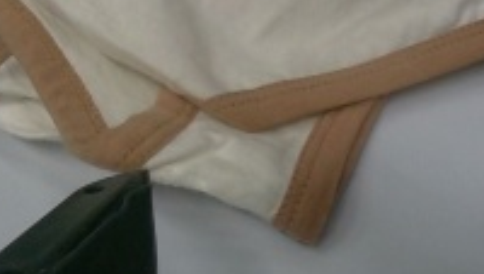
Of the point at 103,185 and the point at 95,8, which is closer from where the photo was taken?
the point at 103,185

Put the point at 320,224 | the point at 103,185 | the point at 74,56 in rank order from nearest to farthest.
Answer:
the point at 103,185
the point at 320,224
the point at 74,56

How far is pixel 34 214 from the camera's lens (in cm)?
15.5

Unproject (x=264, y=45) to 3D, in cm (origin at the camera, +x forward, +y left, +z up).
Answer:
(15.9, -0.7, 2.7)

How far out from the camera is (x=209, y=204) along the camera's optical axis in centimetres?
14.8

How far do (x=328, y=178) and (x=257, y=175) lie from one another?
0.063ft

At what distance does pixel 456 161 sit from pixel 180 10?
92mm

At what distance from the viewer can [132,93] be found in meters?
0.155

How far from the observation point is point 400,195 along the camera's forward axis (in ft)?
0.462

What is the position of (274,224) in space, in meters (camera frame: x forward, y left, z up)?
(0.136, -0.009, -0.023)

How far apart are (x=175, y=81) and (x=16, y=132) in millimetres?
53

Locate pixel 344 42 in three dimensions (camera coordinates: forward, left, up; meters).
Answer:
(0.160, -0.032, 0.029)

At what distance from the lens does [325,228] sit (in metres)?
0.138

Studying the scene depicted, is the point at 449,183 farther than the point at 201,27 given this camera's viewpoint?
No

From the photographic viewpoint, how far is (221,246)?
0.140 metres

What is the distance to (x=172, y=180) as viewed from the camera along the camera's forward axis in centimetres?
14.4

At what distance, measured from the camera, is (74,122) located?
0.486ft

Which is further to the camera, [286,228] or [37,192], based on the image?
[37,192]

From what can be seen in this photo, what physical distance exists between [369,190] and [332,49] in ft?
0.147

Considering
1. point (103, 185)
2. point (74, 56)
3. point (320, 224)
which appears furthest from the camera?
point (74, 56)

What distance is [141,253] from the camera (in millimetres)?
89

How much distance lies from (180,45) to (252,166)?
4.1cm
